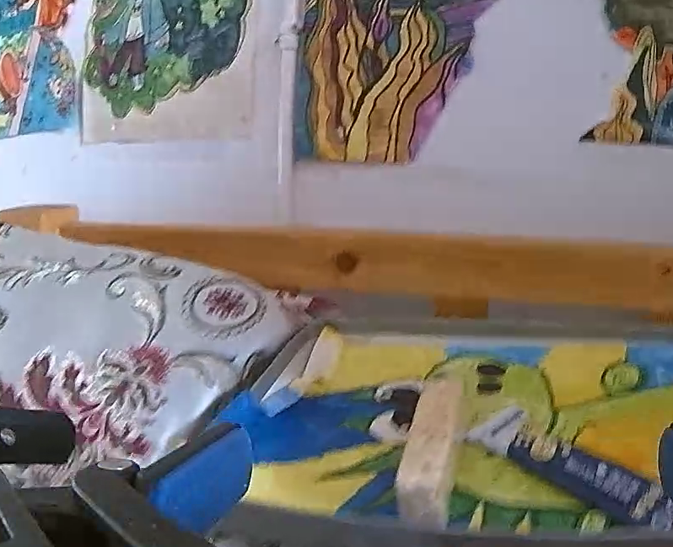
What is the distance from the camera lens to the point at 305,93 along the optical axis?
63.2 cm

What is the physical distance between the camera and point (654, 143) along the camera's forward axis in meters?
0.515

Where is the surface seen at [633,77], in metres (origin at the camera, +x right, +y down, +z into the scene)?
(0.267, -0.183, 0.512)

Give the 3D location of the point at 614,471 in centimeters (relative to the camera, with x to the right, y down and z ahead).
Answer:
(16.4, 12.1, 34.0)

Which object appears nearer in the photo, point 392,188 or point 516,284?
point 516,284

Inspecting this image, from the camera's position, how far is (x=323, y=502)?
381mm

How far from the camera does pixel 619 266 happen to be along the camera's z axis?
483 millimetres

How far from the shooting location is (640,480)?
326 mm

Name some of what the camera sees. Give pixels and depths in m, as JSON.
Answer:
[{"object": "wooden rail", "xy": [533, 269], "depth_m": 0.513}]

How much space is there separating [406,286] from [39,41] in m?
0.630

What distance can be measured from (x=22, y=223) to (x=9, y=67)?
0.281 metres

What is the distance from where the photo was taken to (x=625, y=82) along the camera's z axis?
0.516 metres

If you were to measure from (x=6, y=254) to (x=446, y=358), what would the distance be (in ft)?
1.352

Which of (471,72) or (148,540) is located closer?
(148,540)

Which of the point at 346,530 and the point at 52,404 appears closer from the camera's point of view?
the point at 346,530

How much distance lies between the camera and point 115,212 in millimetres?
755

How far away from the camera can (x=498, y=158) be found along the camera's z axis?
22.60 inches

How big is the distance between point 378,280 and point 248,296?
0.384 feet
